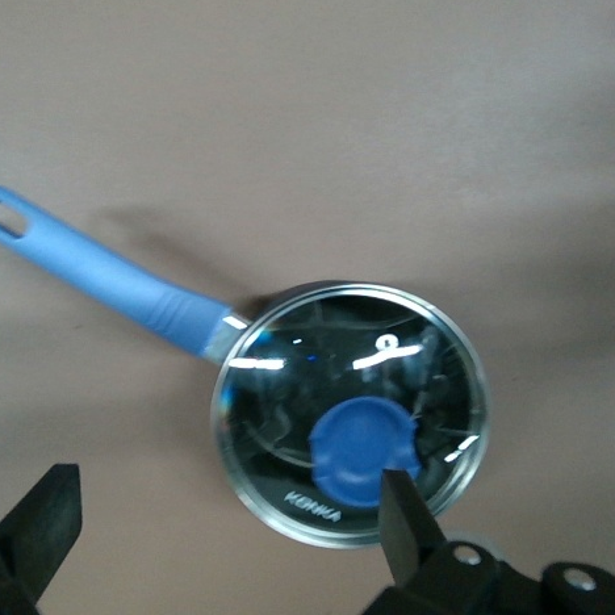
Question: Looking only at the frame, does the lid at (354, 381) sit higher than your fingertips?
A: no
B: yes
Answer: B: yes

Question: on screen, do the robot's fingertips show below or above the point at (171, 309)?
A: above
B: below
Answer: B: below

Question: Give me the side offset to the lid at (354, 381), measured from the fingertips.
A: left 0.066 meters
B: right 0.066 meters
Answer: B: right 0.066 meters

